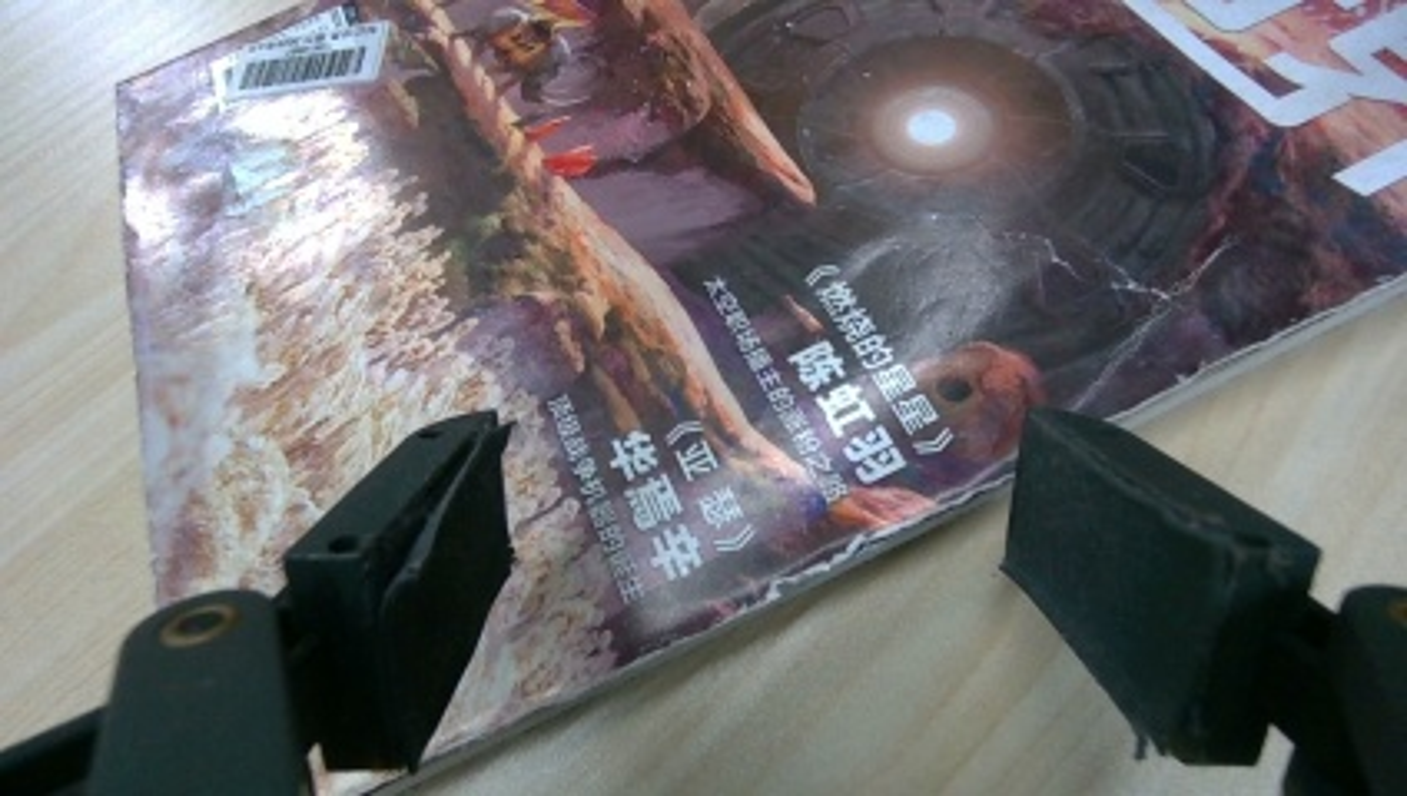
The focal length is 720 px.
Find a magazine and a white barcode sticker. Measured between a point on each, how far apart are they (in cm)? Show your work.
Magazine: at (758, 237), depth ≈ 13.2 cm
White barcode sticker: at (320, 58), depth ≈ 17.3 cm
Difference across the image ≈ 11.6 cm
Depth difference = 17.3 - 13.2 = 4.1 cm
Distance = √(difference across the image² + depth difference²) = √(11.6² + 4.1²) = 12.3 cm
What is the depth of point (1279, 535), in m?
0.060
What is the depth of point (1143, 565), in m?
0.069
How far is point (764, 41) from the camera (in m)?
0.152
